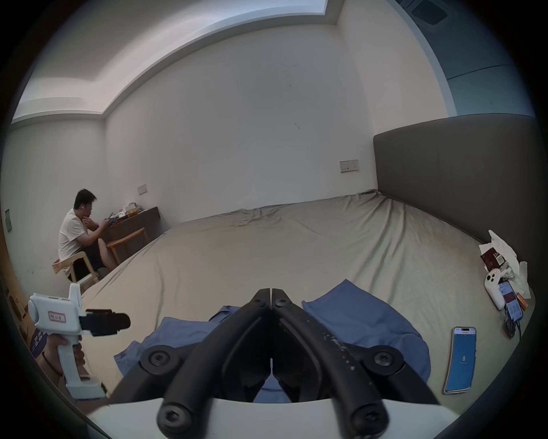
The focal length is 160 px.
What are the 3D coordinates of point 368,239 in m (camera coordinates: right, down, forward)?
(0.383, 0.078, 0.586)

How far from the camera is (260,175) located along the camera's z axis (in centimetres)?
133.6

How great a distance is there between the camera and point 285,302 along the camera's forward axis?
8.6 centimetres

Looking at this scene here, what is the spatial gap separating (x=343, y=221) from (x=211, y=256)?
2.250ft

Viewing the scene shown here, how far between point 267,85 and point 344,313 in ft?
5.150

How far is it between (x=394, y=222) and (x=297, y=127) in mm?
1014

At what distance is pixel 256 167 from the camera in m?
1.315

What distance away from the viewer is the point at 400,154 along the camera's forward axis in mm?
785

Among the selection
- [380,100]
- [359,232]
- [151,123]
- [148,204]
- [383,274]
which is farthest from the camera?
[148,204]

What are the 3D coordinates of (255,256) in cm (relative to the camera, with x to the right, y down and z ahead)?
(-7.8, 15.0, 65.5)

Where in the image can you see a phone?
(461,359)

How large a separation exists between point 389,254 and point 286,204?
3.276 ft

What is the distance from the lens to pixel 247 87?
3.558 ft

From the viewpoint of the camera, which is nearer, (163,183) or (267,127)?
(267,127)

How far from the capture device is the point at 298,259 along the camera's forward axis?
571 mm

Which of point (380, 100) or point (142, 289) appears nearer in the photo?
point (142, 289)

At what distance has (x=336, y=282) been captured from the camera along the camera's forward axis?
41.7cm

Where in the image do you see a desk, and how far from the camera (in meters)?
(134, 222), 1.185 meters

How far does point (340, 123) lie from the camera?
113.1 cm
